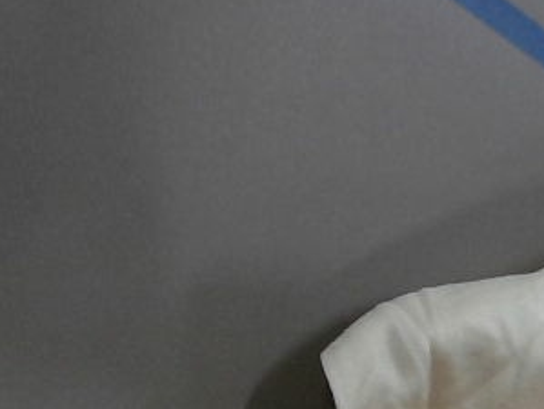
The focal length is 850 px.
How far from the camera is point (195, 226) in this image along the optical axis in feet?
0.60

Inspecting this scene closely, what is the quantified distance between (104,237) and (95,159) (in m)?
0.02

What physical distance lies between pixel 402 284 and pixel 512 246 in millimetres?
37

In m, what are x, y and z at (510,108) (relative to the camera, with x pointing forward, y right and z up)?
(0.224, 0.064, 0.026)

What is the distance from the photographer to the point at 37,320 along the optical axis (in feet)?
0.57

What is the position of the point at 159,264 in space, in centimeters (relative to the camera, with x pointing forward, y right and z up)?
(18.1, -2.3, -1.3)

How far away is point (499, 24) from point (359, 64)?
47 millimetres

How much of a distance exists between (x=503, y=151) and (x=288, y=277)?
72 mm

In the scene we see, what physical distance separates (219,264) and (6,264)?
43 mm

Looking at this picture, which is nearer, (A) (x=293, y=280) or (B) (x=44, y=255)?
(B) (x=44, y=255)

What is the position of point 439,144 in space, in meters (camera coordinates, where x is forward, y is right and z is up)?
(0.213, 0.043, 0.015)

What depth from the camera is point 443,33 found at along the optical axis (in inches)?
8.38

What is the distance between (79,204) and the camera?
0.573 feet

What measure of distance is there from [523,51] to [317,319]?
94 millimetres

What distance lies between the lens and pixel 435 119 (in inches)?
8.35

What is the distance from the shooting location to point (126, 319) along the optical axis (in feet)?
0.59

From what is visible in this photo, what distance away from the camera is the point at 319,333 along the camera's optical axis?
198 millimetres

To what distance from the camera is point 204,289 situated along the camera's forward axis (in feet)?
0.61

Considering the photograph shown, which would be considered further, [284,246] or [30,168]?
[284,246]

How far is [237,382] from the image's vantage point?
190mm
